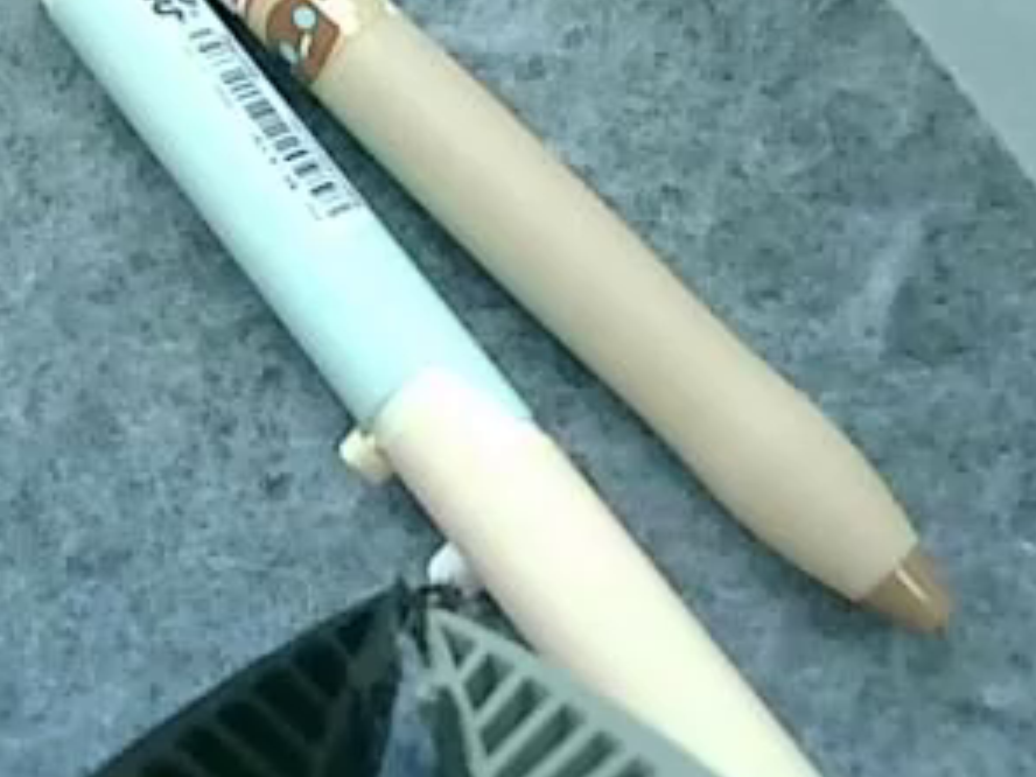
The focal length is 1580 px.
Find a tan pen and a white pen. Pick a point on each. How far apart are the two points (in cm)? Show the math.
Tan pen: at (530, 225), depth ~ 13.3 cm
White pen: at (260, 138), depth ~ 13.8 cm
Offset across the image ~ 2.5 cm
Depth offset = 13.8 - 13.3 = 0.5 cm
Total distance = sqrt(offset across the image**2 + depth offset**2) = sqrt(2.5**2 + 0.5**2) = 2.5 cm
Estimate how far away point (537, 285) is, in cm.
13.3
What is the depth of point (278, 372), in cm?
14.5
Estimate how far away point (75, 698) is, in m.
0.146
